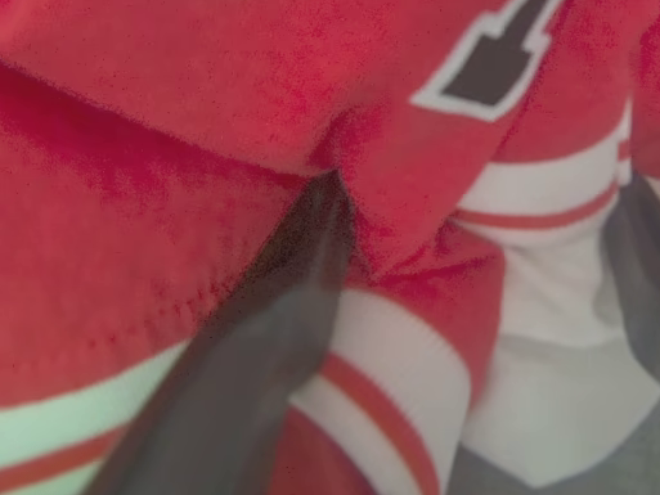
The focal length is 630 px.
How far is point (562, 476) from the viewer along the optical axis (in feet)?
0.336

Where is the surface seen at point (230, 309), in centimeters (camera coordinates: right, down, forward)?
(-1.1, 0.7, 8.2)

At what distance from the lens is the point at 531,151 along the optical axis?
7.8 cm

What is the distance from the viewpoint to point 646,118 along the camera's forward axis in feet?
0.294

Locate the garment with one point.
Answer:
(66, 85)

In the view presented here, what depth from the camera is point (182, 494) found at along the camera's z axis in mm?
68

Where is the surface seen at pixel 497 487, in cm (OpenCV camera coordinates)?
(3.0, 4.3, 11.5)

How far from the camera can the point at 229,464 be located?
72mm

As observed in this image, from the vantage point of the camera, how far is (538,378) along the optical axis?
0.100 meters

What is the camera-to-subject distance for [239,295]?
8.4 cm

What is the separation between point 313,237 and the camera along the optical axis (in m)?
0.088
